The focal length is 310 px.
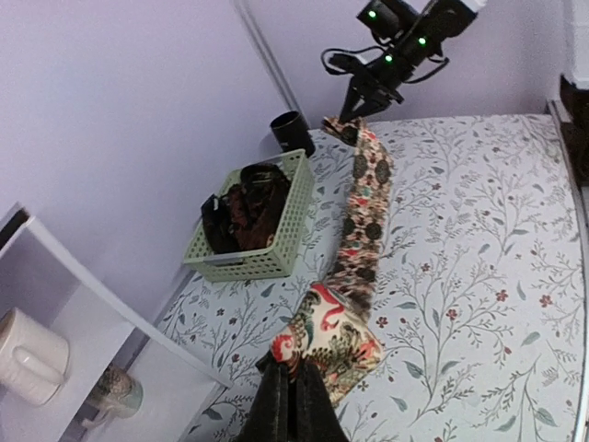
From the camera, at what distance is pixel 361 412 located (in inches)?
12.64

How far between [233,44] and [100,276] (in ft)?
2.173

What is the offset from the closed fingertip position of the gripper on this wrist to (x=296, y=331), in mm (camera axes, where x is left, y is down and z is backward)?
(-1, -16, 0)

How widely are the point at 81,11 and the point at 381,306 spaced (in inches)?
29.97

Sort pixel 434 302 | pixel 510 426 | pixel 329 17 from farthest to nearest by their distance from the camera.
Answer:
pixel 329 17 → pixel 434 302 → pixel 510 426

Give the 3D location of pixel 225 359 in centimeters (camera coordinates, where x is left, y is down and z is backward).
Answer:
(10.5, 22.9, -46.1)

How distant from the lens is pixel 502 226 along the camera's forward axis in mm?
410

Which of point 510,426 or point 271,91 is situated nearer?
point 510,426

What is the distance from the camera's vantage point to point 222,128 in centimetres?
75.2

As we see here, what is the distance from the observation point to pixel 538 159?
45.6cm

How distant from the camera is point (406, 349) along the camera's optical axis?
0.356 m

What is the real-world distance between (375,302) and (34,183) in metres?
0.595

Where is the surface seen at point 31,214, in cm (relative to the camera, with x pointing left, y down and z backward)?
(45.1, -0.5, -41.6)

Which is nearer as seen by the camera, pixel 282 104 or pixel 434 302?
pixel 434 302

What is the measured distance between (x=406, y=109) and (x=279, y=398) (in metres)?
0.854

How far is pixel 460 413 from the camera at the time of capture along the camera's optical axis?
266 mm

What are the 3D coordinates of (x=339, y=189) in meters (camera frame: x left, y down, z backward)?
(-0.100, -0.058, -0.653)

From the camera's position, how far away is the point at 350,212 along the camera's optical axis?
48.1 centimetres

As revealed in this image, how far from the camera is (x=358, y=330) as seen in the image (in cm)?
9.9

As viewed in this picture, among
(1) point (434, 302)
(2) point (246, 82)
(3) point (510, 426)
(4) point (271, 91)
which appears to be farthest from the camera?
(4) point (271, 91)

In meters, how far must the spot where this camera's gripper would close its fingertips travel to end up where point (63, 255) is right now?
0.257

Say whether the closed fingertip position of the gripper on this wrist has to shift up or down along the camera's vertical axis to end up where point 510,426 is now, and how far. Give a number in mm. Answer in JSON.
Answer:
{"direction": "down", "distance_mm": 173}

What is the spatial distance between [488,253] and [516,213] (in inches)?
3.74

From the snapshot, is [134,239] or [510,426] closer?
[510,426]

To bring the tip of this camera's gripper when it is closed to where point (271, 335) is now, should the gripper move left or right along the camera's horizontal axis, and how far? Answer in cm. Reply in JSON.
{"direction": "left", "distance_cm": 3.1}

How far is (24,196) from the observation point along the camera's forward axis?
40.3 cm

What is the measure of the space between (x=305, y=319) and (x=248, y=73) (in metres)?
0.843
